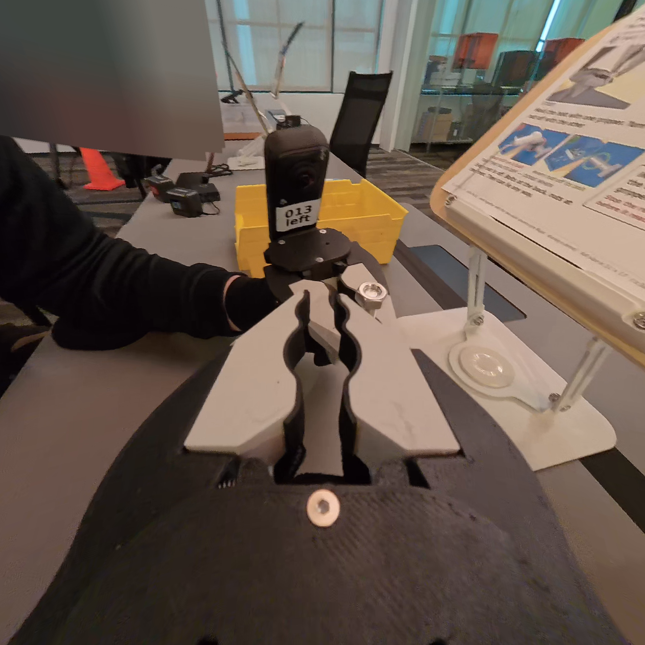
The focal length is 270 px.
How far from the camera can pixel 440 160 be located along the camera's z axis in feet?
14.158

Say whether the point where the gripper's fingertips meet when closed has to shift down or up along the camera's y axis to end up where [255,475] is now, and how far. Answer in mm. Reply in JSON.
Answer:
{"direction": "down", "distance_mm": 47}

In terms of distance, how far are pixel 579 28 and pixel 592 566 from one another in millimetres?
7141

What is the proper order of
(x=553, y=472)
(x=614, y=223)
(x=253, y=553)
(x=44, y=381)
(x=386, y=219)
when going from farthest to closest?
(x=386, y=219) → (x=44, y=381) → (x=553, y=472) → (x=614, y=223) → (x=253, y=553)

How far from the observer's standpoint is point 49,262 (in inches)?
12.24

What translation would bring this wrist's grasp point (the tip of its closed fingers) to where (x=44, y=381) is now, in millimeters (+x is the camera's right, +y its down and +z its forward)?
(-327, 84, 165)

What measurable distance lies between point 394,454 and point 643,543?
31.5 centimetres

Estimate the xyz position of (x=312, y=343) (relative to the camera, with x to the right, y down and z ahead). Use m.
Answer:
(-0.009, 0.018, 0.230)

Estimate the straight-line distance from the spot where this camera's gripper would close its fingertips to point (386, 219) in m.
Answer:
0.359

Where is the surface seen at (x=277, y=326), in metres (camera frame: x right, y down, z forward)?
(-0.017, 0.001, 0.105)

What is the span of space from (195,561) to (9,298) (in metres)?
0.457

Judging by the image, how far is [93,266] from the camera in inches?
13.09

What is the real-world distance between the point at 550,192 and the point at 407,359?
24.7cm

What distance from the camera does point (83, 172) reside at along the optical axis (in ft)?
11.018

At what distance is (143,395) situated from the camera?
307 millimetres

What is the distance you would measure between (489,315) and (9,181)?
603 millimetres

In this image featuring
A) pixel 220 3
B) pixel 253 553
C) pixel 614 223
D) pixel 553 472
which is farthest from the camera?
pixel 220 3

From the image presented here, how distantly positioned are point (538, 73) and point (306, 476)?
21.147 ft

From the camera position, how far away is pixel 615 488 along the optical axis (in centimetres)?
24.4

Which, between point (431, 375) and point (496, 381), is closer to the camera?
point (431, 375)

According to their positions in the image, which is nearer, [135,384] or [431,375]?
[431,375]

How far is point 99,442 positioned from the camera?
0.875 feet

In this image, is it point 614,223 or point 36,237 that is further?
point 36,237

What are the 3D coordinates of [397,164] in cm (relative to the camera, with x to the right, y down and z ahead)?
(113.4, -238.6, 408.6)

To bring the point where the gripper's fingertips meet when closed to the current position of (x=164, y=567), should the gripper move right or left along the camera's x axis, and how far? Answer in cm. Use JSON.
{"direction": "left", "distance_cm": 2.5}

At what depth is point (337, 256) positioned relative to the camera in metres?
0.225

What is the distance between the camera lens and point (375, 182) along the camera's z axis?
336.1 centimetres
